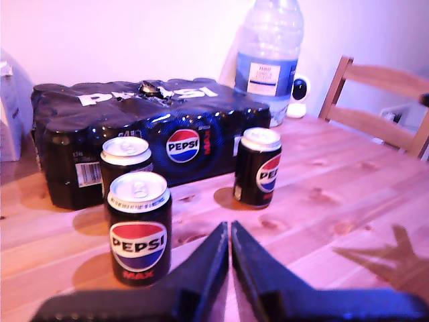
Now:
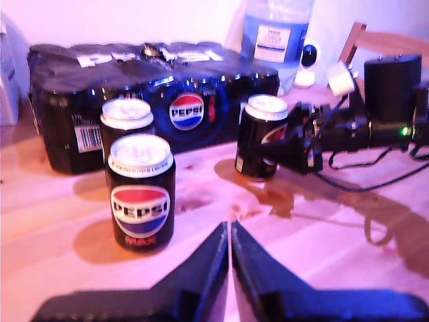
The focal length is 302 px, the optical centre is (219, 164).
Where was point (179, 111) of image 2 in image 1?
[175, 145]
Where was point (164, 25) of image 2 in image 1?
[162, 64]
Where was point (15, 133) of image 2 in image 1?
[17, 168]
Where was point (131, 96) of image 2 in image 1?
[130, 133]
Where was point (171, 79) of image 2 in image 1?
[168, 115]
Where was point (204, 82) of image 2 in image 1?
[199, 117]
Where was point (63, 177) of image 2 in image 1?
[63, 212]
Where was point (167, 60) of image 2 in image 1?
[165, 96]
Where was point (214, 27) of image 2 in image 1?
[208, 65]
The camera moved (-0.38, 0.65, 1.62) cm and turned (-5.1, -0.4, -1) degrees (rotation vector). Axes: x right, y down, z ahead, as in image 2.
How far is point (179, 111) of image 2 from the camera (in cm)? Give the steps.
Same point in image 1: (175, 145)
Lens distortion: small
Corrected for the turn = (175, 145) rotated by (5.1, 0.4, 1) degrees = (177, 117)
Shift in y = 117 - 111 = 6 px, too small to triangulate
Depth by eye ≈ 46.2 cm
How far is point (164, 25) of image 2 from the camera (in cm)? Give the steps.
Same point in image 1: (162, 64)
Lens distortion: small
Corrected for the turn = (162, 64) rotated by (5.1, 0.4, 1) degrees = (164, 32)
Shift in y = 32 - 25 = 7 px, too small to triangulate
Depth by eye ≈ 65.5 cm
